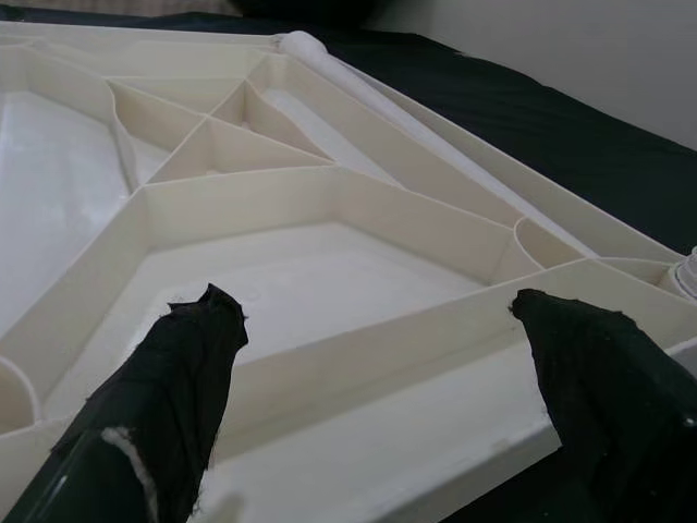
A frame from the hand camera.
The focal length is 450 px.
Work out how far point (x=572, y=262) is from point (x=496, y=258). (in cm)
3.5
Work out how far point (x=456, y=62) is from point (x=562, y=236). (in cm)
64.0
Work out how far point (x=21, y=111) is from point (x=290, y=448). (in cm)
30.6
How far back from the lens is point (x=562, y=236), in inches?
8.7
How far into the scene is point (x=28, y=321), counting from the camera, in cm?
13.4
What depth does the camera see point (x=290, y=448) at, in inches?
5.3
